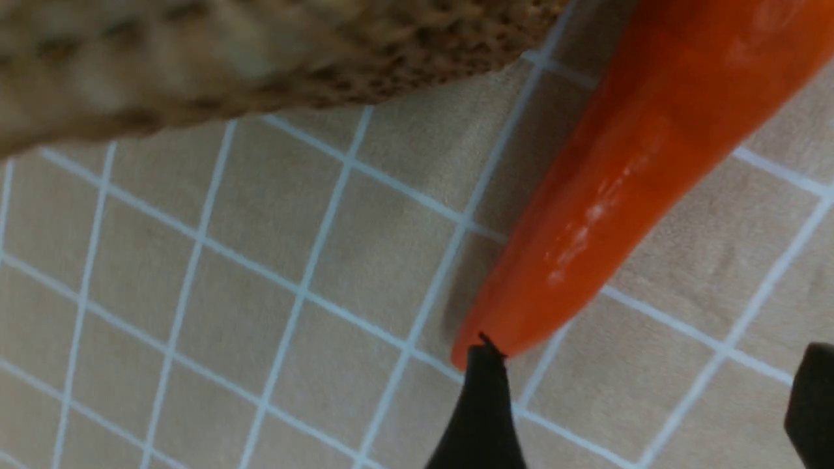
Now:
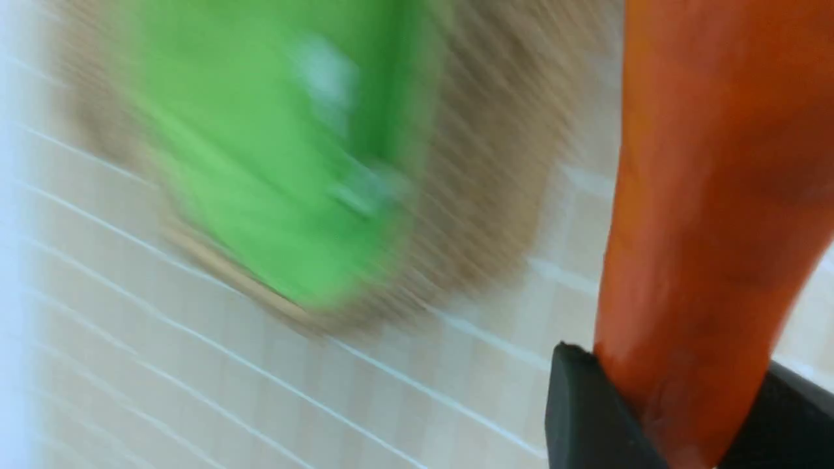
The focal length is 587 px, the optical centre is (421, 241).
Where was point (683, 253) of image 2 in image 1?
moved
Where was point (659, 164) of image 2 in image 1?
moved
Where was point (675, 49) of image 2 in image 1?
moved
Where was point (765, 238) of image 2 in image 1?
moved
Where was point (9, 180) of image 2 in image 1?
out of view
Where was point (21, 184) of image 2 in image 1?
out of view
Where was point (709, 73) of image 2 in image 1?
moved
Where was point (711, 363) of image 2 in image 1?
on the gripper
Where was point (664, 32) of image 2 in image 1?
moved
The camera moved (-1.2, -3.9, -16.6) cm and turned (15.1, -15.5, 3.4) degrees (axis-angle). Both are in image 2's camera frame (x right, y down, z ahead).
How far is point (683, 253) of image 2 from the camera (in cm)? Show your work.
Match in image 1: it moved, so can't triangulate
Depth by eye ≈ 8.3 cm
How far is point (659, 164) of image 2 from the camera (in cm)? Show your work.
Match in image 1: it moved, so can't triangulate
Depth by eye ≈ 8.1 cm
